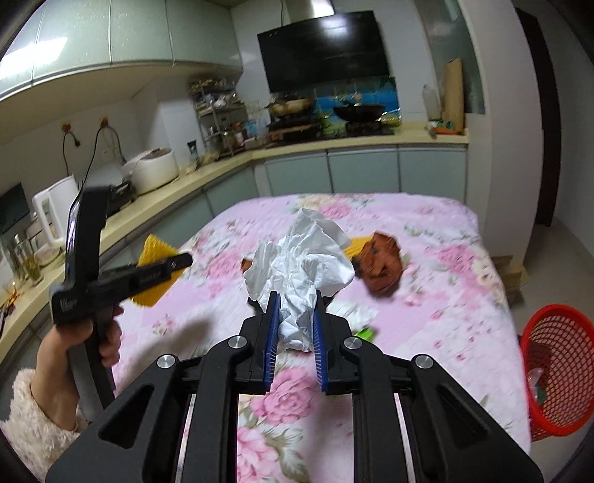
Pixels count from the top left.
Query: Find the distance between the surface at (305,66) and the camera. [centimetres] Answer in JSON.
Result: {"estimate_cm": 124.1}
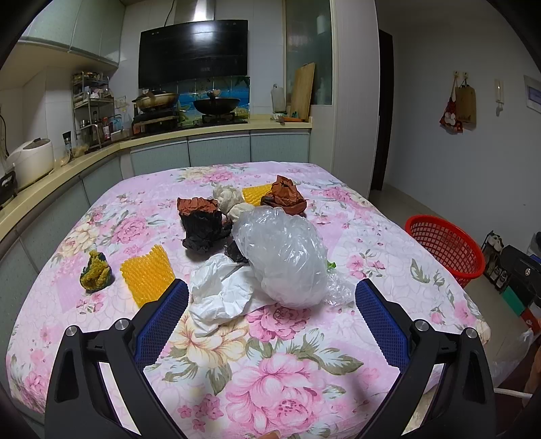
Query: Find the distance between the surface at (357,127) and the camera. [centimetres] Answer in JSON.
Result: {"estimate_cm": 98.1}
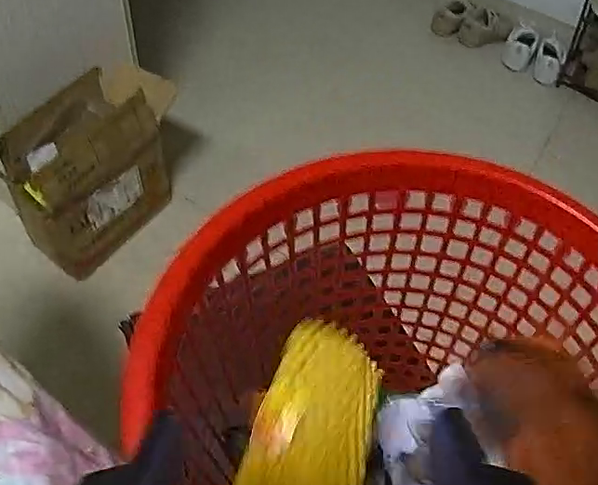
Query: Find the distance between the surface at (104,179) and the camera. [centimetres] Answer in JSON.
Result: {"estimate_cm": 93.2}
